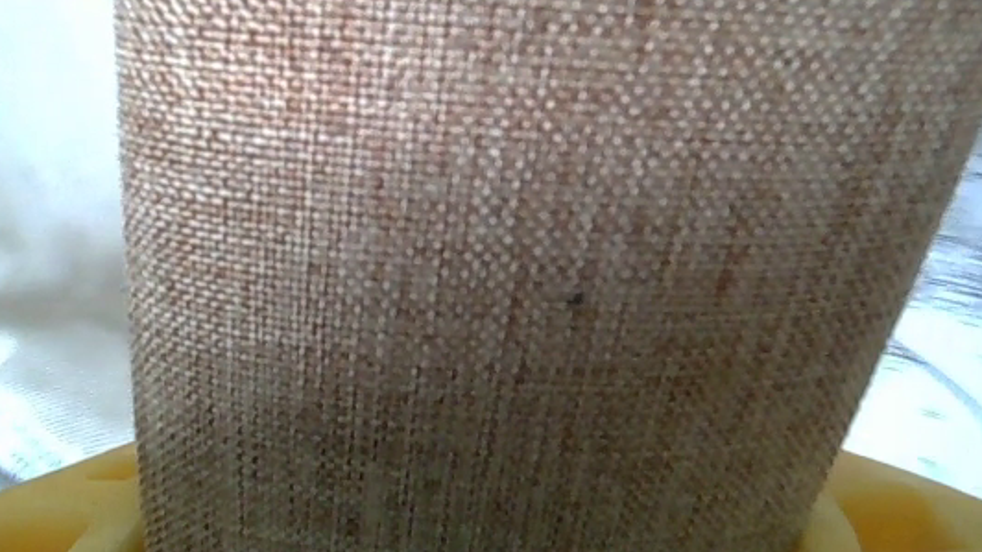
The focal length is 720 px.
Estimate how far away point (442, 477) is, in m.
0.060
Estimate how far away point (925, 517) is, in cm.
6.7
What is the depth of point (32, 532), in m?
0.070
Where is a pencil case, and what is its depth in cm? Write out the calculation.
Pixel: (486, 209)
Edge pixels: (124, 190), (953, 190)
Apparent size = 953 - 124 = 829 px
Real size ≈ 6.5 cm
Depth = focal length · real size / apparent size = 720 · 6.5 / 829 = 5.6 cm
